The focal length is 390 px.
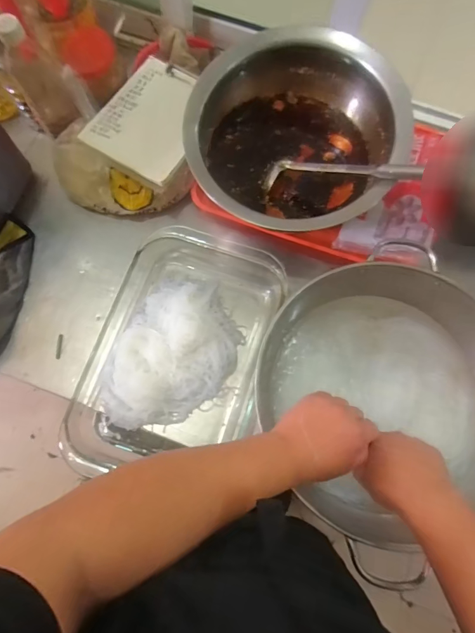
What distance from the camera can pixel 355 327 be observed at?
0.617 meters

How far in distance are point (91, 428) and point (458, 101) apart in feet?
8.754

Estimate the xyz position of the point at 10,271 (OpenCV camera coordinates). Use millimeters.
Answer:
(-368, -73, 640)

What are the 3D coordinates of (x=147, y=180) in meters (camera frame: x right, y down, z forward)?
(-0.140, -0.211, 0.615)

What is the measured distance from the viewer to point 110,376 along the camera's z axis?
59.4 cm

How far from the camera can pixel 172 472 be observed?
0.326 m

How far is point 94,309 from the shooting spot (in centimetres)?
63.6

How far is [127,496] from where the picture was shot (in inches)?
11.71

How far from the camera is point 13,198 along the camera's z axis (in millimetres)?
666

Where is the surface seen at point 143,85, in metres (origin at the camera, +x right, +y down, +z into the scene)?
(-0.158, -0.386, 0.659)

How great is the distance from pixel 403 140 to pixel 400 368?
1.067ft

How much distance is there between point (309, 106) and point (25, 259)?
0.539 m

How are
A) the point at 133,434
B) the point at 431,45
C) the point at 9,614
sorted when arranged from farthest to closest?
the point at 431,45
the point at 133,434
the point at 9,614

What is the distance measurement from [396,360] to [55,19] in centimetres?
76.7

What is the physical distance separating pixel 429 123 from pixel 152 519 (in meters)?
0.772

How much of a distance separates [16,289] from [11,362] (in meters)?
0.119

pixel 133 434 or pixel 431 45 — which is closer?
pixel 133 434

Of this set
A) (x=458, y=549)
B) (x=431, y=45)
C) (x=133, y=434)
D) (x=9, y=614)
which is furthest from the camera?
(x=431, y=45)

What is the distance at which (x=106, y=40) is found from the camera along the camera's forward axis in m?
0.635

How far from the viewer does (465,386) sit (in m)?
0.590

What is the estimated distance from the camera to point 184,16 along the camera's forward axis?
679 mm

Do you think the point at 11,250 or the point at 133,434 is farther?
the point at 11,250

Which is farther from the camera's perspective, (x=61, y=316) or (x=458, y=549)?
(x=61, y=316)
